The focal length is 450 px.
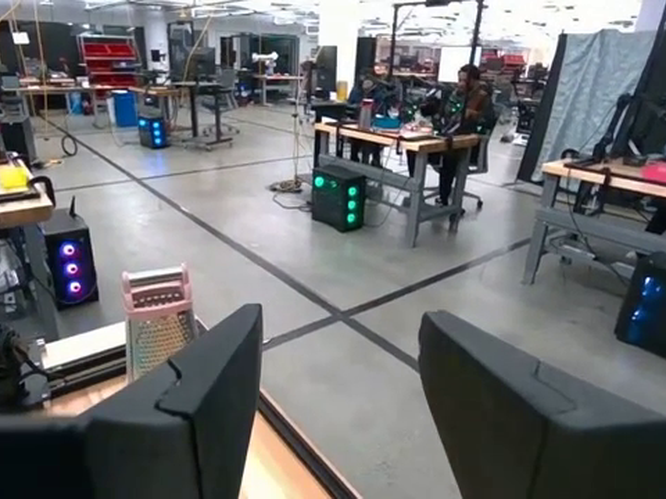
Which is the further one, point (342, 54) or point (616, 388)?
point (342, 54)

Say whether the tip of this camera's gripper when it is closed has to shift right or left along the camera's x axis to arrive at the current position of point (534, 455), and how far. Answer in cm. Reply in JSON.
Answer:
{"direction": "right", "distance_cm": 2.5}

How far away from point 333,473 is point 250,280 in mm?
2414

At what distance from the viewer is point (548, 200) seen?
2.969 m

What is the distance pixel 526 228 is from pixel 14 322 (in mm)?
3960

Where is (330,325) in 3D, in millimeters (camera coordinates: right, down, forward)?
(-18, 436, 2619)

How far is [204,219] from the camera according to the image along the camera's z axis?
3.958 m

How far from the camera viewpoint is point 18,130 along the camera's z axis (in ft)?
16.173

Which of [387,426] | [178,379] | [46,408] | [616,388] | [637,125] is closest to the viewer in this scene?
[178,379]

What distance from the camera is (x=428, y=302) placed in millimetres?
2911

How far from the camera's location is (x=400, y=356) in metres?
2.393

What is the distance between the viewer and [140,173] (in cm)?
514.3

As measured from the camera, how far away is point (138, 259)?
3.176m

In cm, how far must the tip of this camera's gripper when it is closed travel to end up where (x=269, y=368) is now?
222.5

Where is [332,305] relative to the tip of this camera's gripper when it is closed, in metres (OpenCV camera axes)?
(-0.013, 0.329, 2.701)

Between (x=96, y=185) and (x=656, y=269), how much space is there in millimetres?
4873

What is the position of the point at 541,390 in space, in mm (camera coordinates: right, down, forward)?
(30, 20, 67)

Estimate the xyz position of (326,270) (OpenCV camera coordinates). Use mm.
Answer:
(-51, 152, 3220)

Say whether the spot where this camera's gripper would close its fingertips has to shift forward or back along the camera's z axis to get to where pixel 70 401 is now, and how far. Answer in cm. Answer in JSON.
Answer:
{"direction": "forward", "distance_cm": 66.8}

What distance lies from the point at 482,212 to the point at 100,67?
17.393ft

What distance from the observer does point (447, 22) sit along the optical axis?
5143 mm

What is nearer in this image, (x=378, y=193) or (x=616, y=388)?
(x=616, y=388)

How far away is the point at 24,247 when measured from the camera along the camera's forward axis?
188.0 centimetres

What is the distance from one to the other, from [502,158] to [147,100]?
515.4 cm

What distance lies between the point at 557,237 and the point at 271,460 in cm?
303.4

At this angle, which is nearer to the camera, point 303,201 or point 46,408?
point 46,408

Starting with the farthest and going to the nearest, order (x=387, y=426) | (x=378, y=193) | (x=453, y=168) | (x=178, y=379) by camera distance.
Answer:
(x=378, y=193)
(x=453, y=168)
(x=387, y=426)
(x=178, y=379)
